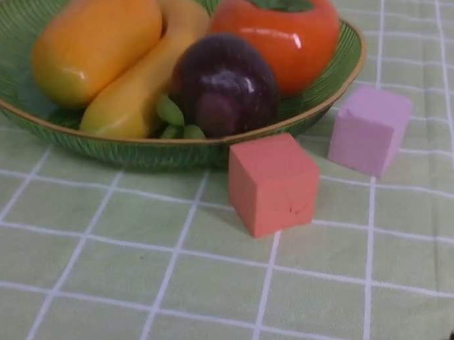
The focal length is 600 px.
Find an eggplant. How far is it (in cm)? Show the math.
Location: (225, 90)
Endpoints: (168, 97), (273, 72)
Span in pixels = √((273 − 168)² + (97 − 72)²) = 108 px
Physical span ≈ 6.0 cm
Distance from the camera = focal length × physical span / span in pixels = 600 × 6.0 / 108 = 33.3 cm
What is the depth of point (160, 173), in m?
0.349
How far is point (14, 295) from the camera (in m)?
0.279
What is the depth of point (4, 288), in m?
0.282
